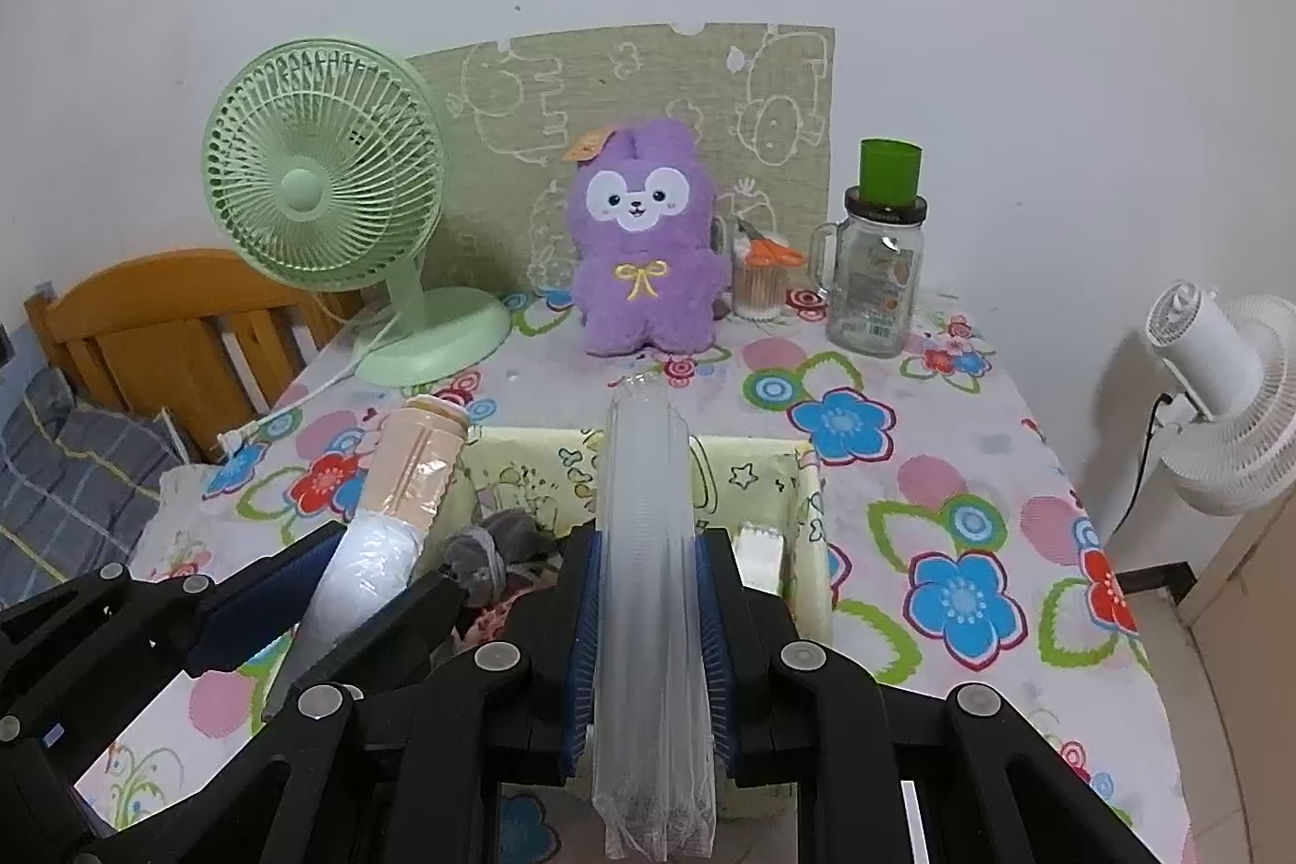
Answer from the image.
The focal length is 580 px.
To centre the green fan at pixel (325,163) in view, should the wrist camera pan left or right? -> Left.
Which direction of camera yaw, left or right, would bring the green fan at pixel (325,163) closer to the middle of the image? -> Left.
